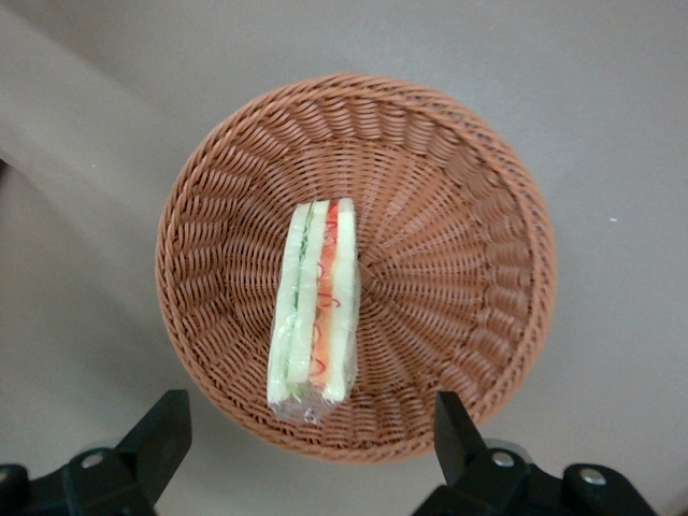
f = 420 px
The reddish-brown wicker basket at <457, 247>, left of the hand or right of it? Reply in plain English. Hmm, right.
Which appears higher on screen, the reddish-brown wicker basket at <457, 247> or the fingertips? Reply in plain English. In the picture, the reddish-brown wicker basket at <457, 247> appears higher than the fingertips.
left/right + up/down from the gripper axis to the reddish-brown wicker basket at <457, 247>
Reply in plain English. Move the gripper 10.0 centimeters right and 3.7 centimeters up.
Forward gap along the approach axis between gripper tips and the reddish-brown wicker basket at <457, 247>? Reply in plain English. Roughly 17.4 centimeters.
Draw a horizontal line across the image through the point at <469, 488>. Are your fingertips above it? Yes.
